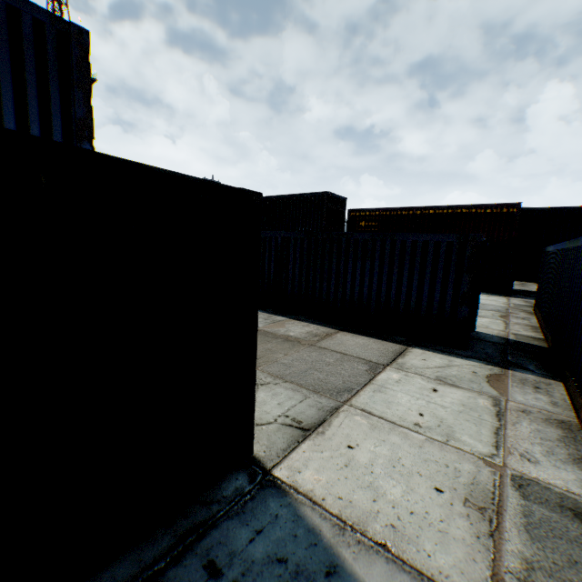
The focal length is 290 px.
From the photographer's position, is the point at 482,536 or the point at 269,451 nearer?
the point at 482,536

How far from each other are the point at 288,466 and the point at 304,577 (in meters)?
1.14

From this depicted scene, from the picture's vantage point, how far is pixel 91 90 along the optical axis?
5.20 metres

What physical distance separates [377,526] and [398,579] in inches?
16.6

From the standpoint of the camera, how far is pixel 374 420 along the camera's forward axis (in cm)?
429

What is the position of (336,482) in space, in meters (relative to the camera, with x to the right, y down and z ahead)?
(0.49, 2.05, 3.12)

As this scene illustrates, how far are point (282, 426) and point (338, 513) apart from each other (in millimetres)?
1431

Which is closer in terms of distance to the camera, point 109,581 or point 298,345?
point 109,581

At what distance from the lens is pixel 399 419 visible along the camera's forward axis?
4.35 metres

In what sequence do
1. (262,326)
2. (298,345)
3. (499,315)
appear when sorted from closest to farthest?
(298,345) < (262,326) < (499,315)

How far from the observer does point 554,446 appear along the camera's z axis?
392cm

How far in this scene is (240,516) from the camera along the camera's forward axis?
8.77ft

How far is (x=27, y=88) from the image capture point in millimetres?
4586

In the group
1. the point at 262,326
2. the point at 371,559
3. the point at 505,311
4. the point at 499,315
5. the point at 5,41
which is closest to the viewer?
the point at 371,559

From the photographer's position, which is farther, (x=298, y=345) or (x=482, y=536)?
(x=298, y=345)

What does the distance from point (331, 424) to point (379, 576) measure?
194 cm

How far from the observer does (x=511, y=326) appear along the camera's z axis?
10.5 m

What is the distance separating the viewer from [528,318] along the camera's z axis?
12086mm

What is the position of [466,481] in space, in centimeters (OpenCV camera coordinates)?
(195, 211, 323)

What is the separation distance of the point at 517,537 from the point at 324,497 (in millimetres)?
1734

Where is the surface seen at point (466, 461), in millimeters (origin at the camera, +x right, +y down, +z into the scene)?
(2141, 2075, 3541)

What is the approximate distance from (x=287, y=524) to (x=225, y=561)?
588 millimetres

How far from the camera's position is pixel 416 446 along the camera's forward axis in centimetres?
378
